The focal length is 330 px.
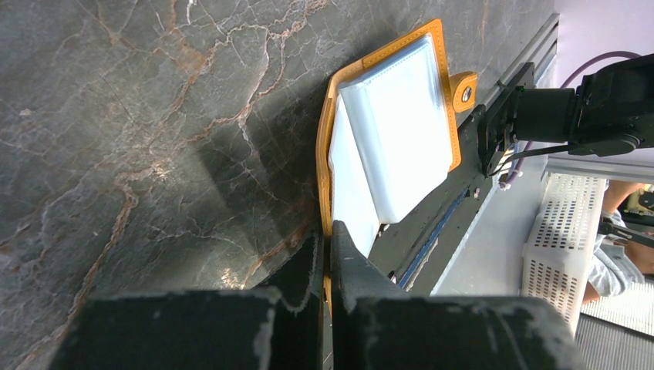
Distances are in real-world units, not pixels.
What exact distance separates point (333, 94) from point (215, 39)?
61mm

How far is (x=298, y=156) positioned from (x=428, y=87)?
0.304 feet

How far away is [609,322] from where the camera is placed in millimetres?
2964

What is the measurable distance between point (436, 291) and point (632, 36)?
0.550 metres

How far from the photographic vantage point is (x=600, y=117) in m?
0.322

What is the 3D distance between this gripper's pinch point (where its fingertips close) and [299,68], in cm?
7.3

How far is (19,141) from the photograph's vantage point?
8.5 centimetres

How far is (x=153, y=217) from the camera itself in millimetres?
113

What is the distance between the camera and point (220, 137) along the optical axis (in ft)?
0.418

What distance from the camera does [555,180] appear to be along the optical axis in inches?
31.11

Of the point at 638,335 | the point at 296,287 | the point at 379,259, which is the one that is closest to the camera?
the point at 296,287

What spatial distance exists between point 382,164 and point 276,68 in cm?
7.6

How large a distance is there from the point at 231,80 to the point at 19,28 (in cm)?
5.9

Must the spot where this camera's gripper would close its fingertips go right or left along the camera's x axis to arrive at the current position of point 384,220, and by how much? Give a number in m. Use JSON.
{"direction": "right", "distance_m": 0.034}

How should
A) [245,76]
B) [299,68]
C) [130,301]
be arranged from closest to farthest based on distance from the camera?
[130,301] → [245,76] → [299,68]

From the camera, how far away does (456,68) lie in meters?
0.283

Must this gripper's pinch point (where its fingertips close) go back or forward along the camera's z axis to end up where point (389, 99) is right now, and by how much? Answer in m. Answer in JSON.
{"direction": "forward", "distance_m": 0.026}

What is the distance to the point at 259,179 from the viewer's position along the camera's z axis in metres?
0.145

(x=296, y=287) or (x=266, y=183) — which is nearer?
(x=296, y=287)

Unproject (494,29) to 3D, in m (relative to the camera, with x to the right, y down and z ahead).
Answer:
(0.166, -0.160, 0.338)

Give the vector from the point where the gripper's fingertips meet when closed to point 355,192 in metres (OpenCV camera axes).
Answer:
(0.015, -0.015, 0.036)

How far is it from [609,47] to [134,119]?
0.729m

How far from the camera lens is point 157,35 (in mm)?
105

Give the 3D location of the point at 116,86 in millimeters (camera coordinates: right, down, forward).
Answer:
(-64, -30, 99)

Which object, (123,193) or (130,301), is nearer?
(130,301)

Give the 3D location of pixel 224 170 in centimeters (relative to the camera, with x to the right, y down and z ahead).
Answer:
(-4.3, -0.6, 13.1)

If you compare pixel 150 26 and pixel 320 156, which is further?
pixel 320 156
